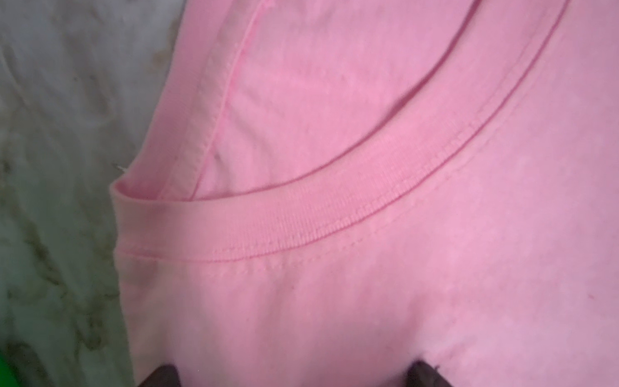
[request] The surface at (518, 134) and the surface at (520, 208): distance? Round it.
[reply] Roughly 2 cm.
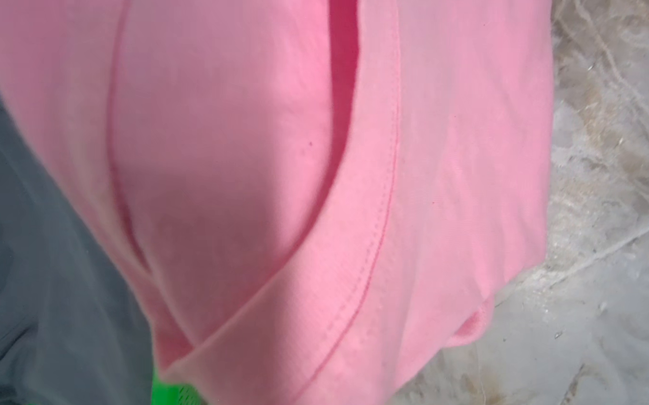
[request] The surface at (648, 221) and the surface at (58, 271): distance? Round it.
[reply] Roughly 38 cm.
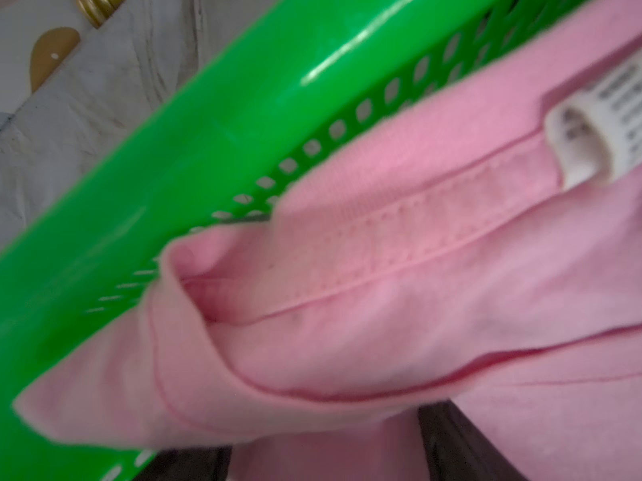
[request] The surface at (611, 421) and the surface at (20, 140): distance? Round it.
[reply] Roughly 32 cm.
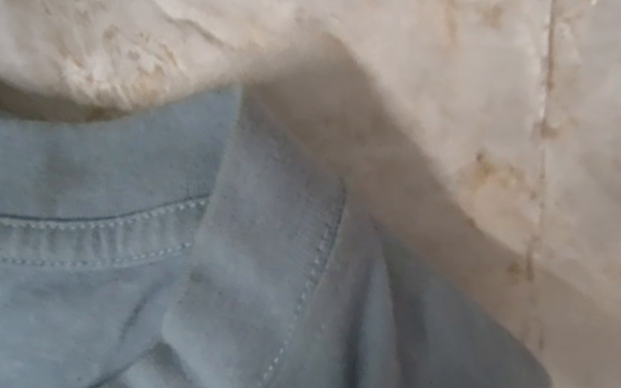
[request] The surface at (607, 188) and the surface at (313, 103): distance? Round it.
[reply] Roughly 7 cm.
